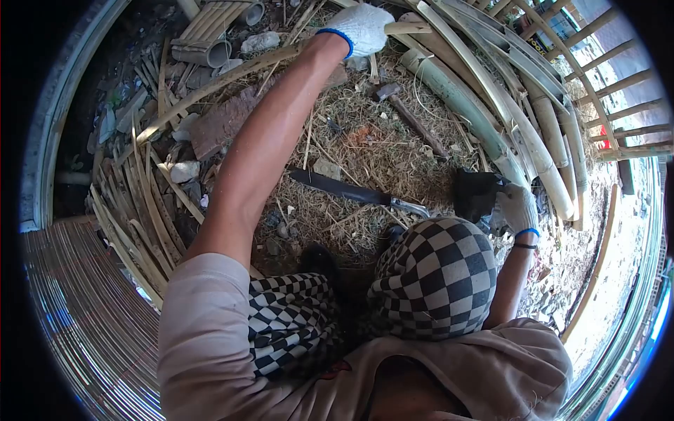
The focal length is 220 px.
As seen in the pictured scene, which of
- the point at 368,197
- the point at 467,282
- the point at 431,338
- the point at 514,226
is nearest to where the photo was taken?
the point at 467,282

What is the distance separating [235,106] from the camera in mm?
486

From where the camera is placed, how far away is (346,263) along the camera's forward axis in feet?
1.94

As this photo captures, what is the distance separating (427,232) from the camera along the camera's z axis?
219 millimetres

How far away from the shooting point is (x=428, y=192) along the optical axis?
1.927ft

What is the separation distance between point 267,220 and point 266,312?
0.36 meters

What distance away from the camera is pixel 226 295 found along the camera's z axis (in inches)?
5.95

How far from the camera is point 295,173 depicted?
55.7 centimetres

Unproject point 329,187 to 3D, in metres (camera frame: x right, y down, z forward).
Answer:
(-0.057, -0.057, 0.572)

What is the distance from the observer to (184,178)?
51.1 centimetres

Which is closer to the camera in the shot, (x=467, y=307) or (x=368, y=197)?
(x=467, y=307)

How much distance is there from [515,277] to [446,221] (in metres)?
0.26

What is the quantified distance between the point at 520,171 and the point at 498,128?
168mm

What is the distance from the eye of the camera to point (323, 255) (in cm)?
57.0

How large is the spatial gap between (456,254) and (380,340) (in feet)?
0.51

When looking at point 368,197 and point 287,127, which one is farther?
point 368,197

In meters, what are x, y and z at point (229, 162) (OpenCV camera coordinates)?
(-0.136, -0.051, 0.210)

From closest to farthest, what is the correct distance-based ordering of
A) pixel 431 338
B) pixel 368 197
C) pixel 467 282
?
pixel 467 282 < pixel 431 338 < pixel 368 197

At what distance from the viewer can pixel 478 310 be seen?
17.5 centimetres

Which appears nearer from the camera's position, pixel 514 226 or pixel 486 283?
pixel 486 283

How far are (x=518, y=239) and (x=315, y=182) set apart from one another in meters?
0.51

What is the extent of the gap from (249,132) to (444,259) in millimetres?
237

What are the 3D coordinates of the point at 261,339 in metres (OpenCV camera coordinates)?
(-0.100, 0.146, 0.193)
